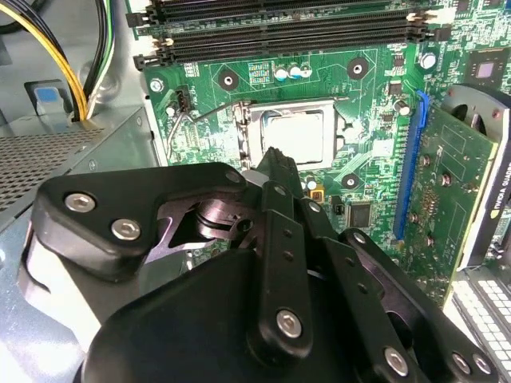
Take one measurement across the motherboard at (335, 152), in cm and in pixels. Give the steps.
Real size ≈ 17.9 cm
Opposite edges: (165, 152), (493, 152)
Size in the image = 493 - 165 = 328 px
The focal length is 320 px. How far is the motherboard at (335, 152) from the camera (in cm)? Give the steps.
Distance = focal length * real size / size in the image = 320 * 17.9 / 328 = 17.5 cm
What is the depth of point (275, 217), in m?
0.099
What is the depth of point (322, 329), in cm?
7.5
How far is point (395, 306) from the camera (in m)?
0.101
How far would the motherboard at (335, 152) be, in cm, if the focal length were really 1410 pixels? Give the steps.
Distance = focal length * real size / size in the image = 1410 * 17.9 / 328 = 76.9 cm
